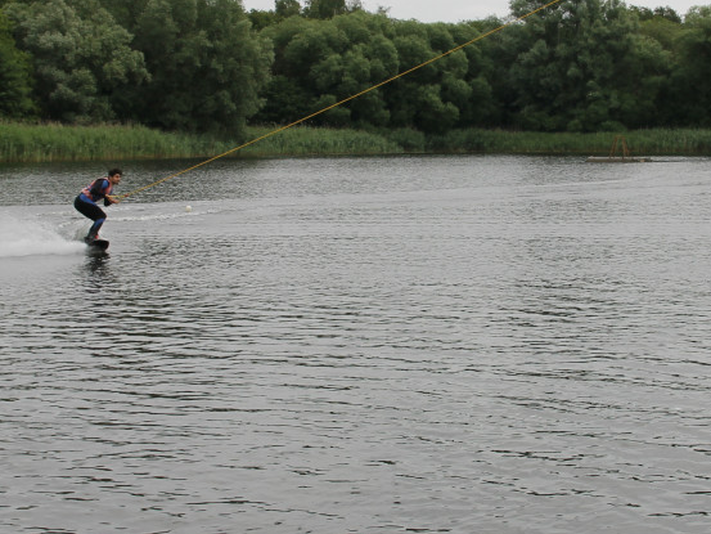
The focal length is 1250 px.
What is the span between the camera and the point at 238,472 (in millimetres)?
11197

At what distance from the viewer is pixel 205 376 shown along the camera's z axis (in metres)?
15.5

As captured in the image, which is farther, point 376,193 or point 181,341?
point 376,193

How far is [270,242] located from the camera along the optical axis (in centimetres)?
3228

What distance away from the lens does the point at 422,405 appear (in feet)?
44.7

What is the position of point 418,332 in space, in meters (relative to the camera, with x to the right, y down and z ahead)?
(0.93, 0.96, 18.34)

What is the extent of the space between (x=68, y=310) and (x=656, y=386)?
1070 cm

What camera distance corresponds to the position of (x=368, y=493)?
10.5 meters

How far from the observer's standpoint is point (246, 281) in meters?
24.6

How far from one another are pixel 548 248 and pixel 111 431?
1892cm

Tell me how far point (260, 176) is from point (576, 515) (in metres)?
56.2

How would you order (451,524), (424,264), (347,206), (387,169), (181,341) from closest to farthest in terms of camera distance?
(451,524)
(181,341)
(424,264)
(347,206)
(387,169)

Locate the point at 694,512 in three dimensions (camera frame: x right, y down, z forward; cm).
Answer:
(268, 194, 972)

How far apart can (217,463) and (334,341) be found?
637 centimetres

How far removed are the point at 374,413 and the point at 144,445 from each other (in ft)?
8.20

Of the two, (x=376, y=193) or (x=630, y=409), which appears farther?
(x=376, y=193)

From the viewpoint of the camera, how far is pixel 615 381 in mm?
14663

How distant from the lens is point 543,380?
1487cm

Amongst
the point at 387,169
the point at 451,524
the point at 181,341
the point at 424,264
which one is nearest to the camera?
the point at 451,524

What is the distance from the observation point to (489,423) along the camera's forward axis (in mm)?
12735

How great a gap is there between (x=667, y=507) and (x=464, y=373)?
558cm

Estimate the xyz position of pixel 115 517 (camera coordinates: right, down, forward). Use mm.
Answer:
(-1888, 1977, 10046)

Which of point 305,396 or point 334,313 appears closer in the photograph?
point 305,396
